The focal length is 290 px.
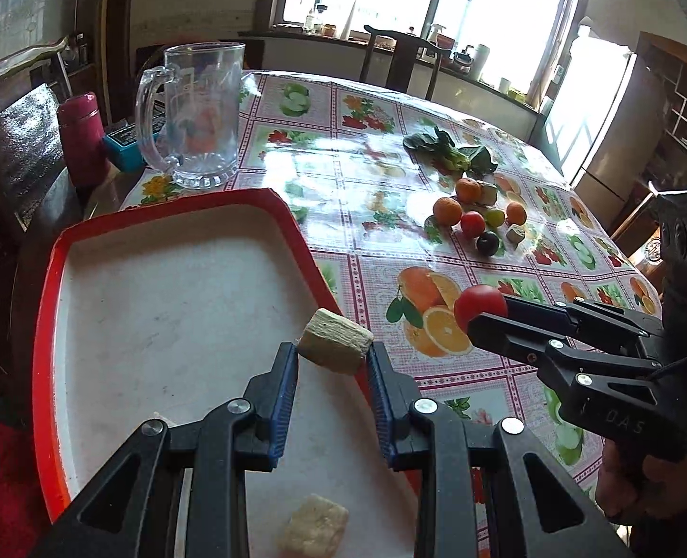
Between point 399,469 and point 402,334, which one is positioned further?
point 402,334

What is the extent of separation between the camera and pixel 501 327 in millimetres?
130

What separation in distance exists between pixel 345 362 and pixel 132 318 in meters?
0.159

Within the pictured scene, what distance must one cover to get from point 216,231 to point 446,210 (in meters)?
0.240

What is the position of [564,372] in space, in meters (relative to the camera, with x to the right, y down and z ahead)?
(0.093, 0.039, 0.092)

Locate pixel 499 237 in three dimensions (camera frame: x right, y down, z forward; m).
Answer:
(0.205, -0.054, 0.342)

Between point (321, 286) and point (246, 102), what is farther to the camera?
point (246, 102)

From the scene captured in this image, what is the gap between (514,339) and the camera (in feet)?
0.401

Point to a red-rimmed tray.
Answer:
(45,344)

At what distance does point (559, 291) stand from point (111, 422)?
469 millimetres

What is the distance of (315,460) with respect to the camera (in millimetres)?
144

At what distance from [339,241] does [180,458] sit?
0.226 metres

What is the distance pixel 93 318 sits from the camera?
6.13 inches

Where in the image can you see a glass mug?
[197,116]

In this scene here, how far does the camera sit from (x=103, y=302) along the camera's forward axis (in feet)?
0.543

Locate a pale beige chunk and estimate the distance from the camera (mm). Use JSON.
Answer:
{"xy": [335, 347], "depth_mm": 114}

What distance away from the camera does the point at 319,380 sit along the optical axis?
6.98 inches

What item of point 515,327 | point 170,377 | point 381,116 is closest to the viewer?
point 515,327

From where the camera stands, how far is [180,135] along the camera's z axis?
22.9cm

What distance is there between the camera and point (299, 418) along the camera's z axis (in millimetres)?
159
